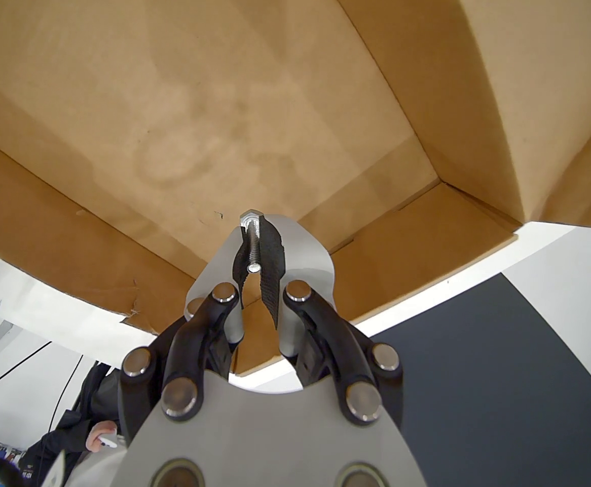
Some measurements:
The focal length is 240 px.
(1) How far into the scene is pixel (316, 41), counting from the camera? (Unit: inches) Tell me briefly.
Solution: Along the camera's viewing axis, pixel (316, 41) is 4.6 in out.
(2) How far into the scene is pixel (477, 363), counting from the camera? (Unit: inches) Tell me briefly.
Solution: Along the camera's viewing axis, pixel (477, 363) is 27.1 in out.
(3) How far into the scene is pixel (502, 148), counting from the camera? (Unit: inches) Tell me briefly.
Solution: Along the camera's viewing axis, pixel (502, 148) is 3.8 in out.
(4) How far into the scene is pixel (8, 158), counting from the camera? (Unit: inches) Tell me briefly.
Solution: Along the camera's viewing axis, pixel (8, 158) is 5.2 in out.
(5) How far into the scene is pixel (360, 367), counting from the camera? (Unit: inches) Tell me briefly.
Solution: Along the camera's viewing axis, pixel (360, 367) is 2.6 in out.
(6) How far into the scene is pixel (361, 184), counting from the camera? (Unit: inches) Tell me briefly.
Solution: Along the camera's viewing axis, pixel (361, 184) is 6.7 in out.
